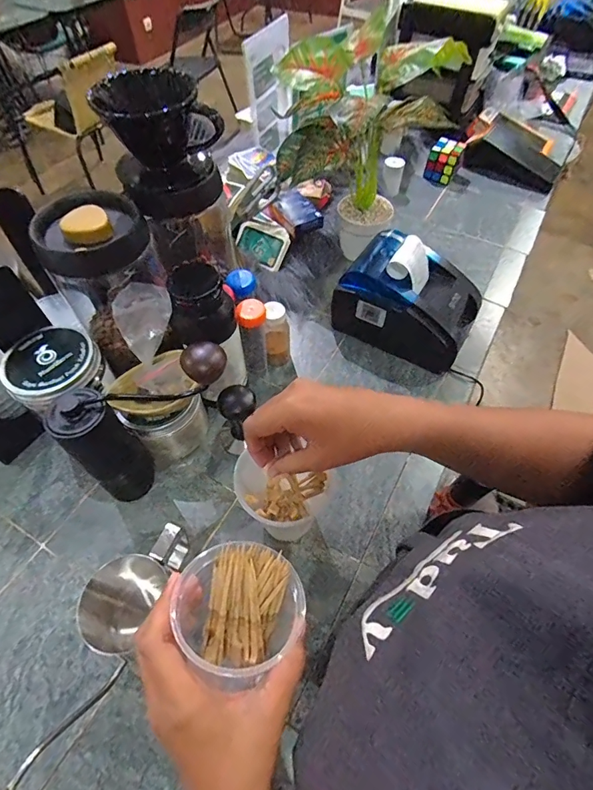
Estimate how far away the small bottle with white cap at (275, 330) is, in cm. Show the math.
Edges: (274, 301), (279, 366)
True span ~ 8.6 cm
Span in pixels = sqrt((279 - 274)**2 + (366 - 301)**2) = 65 px
Focal length ~ 400 px
Depth = focal length * true span / span in pixels = 400 * 8.6 / 65 = 52.9 cm
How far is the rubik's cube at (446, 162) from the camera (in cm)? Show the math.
Edges: (452, 139), (433, 185)
True span ~ 10.0 cm
Span in pixels = sqrt((452 - 433)**2 + (185 - 139)**2) = 50 px
Depth = focal length * true span / span in pixels = 400 * 10.0 / 50 = 80.0 cm
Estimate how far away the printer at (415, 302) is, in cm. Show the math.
Edges: (341, 276), (469, 332)
True span ~ 18.9 cm
Span in pixels = sqrt((469 - 341)**2 + (332 - 276)**2) = 140 px
Depth = focal length * true span / span in pixels = 400 * 18.9 / 140 = 54.0 cm
